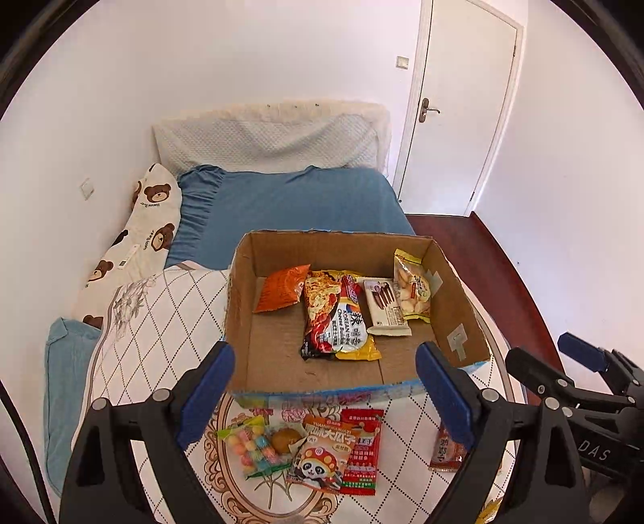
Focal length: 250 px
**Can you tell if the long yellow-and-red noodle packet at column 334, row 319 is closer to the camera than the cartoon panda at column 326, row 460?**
no

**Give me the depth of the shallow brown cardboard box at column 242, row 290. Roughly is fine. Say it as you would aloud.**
three hundred forty-six millimetres

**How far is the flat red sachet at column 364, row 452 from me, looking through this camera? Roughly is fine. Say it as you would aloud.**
two hundred seventy millimetres

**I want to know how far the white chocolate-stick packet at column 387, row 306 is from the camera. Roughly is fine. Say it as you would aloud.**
three hundred ninety-six millimetres

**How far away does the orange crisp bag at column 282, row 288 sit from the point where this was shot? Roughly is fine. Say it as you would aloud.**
three hundred seventy millimetres

